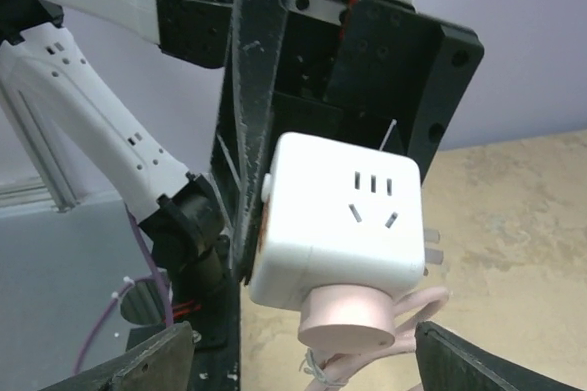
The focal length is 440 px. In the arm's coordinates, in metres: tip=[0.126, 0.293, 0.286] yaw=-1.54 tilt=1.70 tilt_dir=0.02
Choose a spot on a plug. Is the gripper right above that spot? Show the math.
Plug: at (341, 247)
Spot straight below the gripper: (306, 332)
Offset right in the image ≈ 0.014 m
Offset up in the image ≈ 0.015 m
Image right, in the arm's axes = (cos(yaw), sin(yaw)) = (cos(-1.54), sin(-1.54)) = (0.031, -1.000)
Image up, in the arm's axes = (-sin(yaw), cos(yaw)) = (1.000, 0.031)
Move = offset right × image right + offset up × image up = 0.014 × (0.031, -1.000) + 0.015 × (1.000, 0.031) = (0.015, -0.014) m
New position = tip + move = (0.126, 0.293) + (0.015, -0.014) = (0.141, 0.279) m
Distance to move = √(0.015² + (-0.014)²) = 0.021 m
Lined up (within 0.02 m)? 0.021 ≥ 0.02, so no
